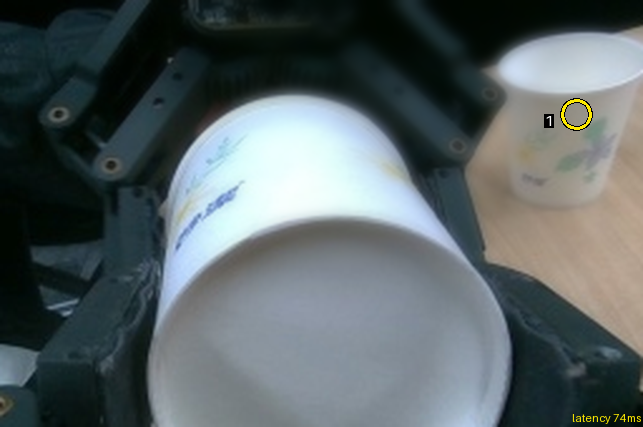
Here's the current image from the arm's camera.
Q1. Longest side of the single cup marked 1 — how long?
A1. 9.8 centimeters

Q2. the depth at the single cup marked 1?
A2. 27.8 centimeters

